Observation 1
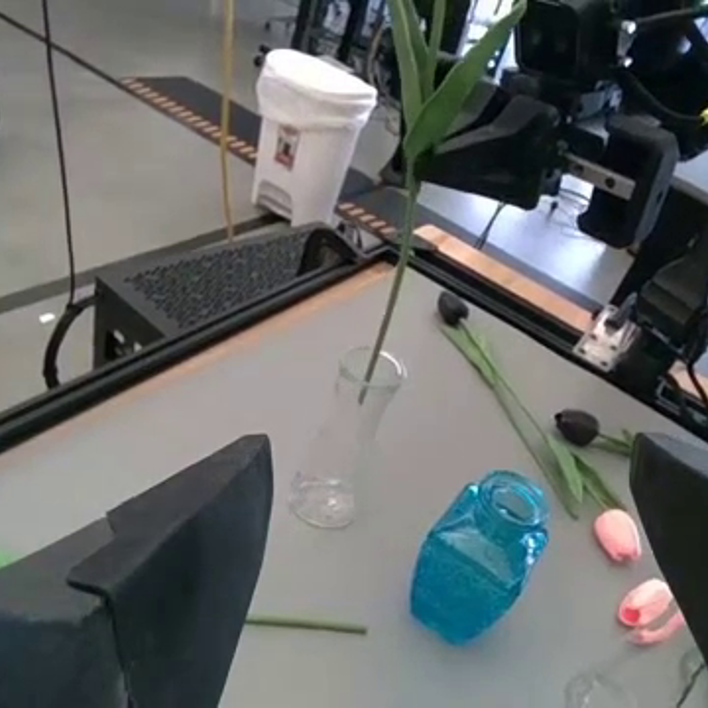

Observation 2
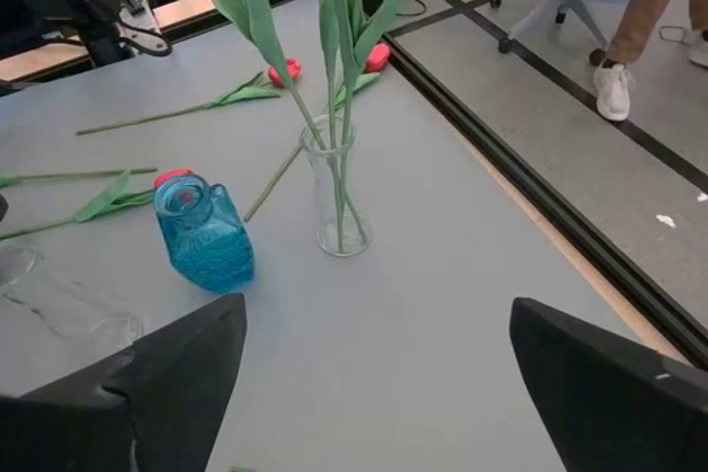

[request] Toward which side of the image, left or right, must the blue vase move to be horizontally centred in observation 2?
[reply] Right.
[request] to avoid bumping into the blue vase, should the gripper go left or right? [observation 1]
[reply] Left.
